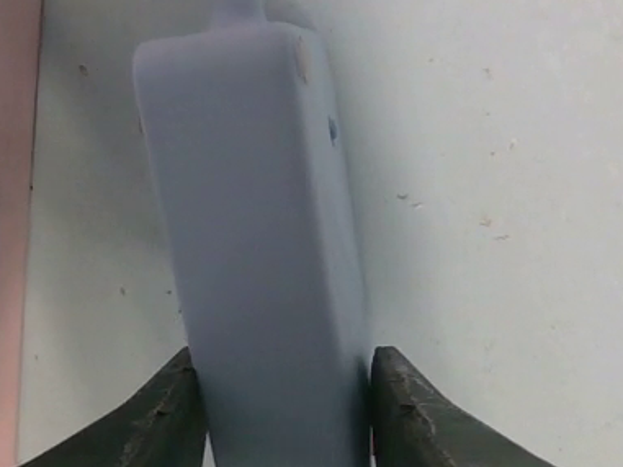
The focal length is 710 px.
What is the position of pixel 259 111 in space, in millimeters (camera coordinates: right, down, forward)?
(-8, -19, 115)

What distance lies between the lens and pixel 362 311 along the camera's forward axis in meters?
0.151

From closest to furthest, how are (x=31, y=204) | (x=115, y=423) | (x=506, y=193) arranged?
1. (x=115, y=423)
2. (x=506, y=193)
3. (x=31, y=204)

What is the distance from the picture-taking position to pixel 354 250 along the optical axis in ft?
0.492

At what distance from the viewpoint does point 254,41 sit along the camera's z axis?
11.3 centimetres

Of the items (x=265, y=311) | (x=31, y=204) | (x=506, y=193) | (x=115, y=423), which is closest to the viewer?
(x=115, y=423)

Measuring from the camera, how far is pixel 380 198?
155mm

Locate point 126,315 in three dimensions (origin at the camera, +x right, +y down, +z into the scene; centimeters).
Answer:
(-4.6, 2.1, 17.4)

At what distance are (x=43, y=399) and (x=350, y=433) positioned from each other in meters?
0.097

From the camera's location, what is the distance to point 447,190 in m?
0.151

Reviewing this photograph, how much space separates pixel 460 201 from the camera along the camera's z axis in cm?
15.1

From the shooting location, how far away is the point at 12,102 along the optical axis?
0.505 feet

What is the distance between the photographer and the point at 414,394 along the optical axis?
0.374 ft

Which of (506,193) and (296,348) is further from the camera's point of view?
(506,193)

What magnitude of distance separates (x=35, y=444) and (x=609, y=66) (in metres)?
0.169

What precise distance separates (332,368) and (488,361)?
4.8cm

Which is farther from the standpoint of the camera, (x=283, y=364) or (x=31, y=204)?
(x=31, y=204)

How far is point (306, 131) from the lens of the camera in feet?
0.381

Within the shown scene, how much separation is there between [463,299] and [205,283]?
0.203ft

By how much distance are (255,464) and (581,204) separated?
84 mm

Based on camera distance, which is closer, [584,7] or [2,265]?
[584,7]

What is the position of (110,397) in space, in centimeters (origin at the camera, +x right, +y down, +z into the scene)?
(-5.3, 4.3, 18.0)

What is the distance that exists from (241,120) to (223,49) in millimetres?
11
